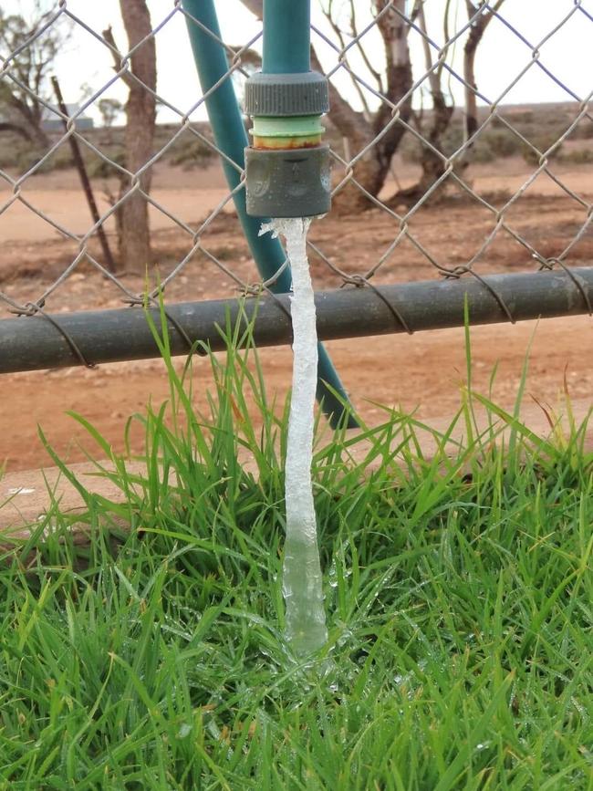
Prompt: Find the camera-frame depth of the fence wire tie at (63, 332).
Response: 83.6 centimetres

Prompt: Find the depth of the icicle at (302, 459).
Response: 71.6 centimetres

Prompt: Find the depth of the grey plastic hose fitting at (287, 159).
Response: 67.8 centimetres

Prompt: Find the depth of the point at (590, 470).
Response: 86.4 centimetres

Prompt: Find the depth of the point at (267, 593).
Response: 76.6 centimetres

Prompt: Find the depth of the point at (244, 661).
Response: 74.6 centimetres

